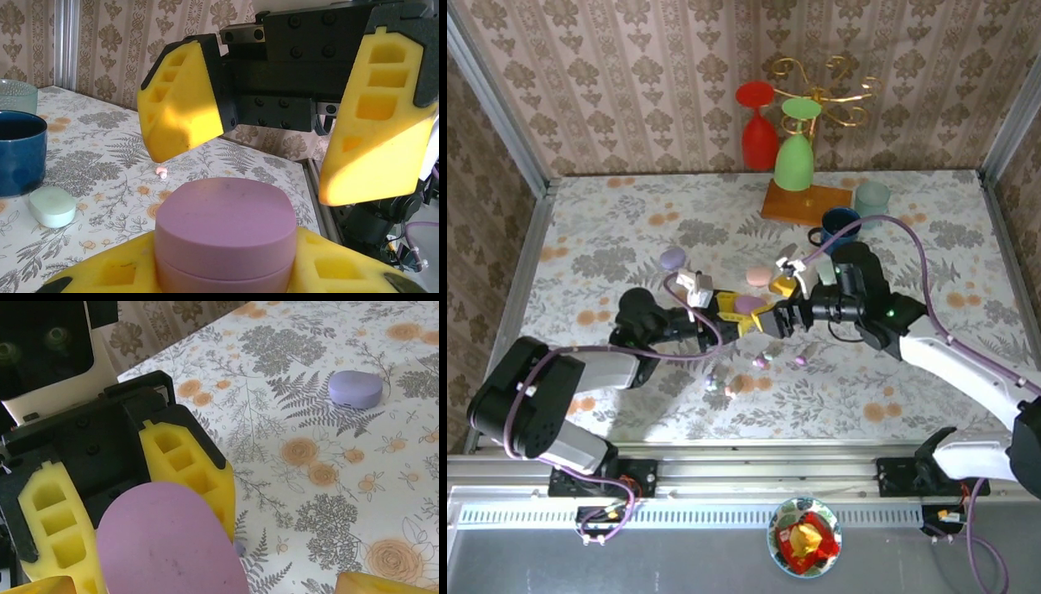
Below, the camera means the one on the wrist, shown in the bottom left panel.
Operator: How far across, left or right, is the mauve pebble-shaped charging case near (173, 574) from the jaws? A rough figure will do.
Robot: 10 mm left
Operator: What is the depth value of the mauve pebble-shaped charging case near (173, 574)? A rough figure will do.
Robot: About 101 mm
